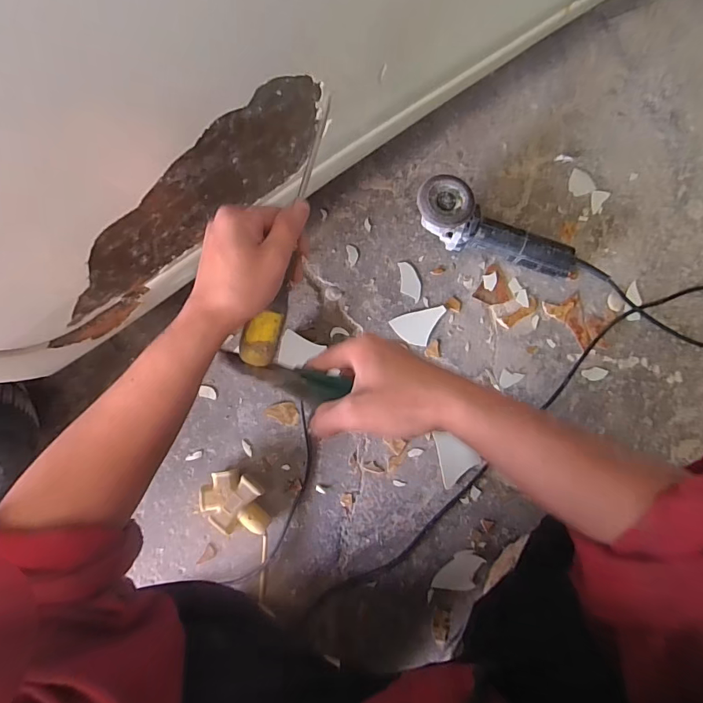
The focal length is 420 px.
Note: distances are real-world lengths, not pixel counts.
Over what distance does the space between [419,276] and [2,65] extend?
1.916 feet

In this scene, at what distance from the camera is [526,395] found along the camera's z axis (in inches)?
27.97

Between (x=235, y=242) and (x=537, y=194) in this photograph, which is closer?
(x=235, y=242)

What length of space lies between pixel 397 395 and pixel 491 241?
0.506m

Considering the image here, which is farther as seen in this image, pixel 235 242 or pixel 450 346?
pixel 450 346

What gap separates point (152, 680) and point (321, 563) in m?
0.432

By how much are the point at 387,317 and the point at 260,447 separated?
1.004ft

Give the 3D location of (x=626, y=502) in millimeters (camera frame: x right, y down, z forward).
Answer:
(161, 88, 249)

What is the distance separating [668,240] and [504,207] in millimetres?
298

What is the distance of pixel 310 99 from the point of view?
34.9 centimetres

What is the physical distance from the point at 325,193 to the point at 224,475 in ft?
1.691

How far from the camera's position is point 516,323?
0.735 meters

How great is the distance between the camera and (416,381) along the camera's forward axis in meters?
0.283

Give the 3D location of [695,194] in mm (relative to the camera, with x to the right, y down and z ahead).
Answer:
(628, -287, 775)

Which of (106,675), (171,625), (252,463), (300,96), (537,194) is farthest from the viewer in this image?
(537,194)

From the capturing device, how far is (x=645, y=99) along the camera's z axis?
811mm

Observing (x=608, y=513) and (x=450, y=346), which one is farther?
(x=450, y=346)

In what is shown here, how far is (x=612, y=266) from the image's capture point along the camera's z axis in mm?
756

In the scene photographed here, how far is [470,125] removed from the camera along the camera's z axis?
807 millimetres

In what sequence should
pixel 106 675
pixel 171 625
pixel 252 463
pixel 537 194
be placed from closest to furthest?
pixel 106 675 < pixel 171 625 < pixel 252 463 < pixel 537 194

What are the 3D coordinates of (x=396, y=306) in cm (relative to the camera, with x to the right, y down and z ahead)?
(7.9, -7.8, 74.0)

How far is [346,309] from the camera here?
2.429 ft

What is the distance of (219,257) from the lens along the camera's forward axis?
0.317 m
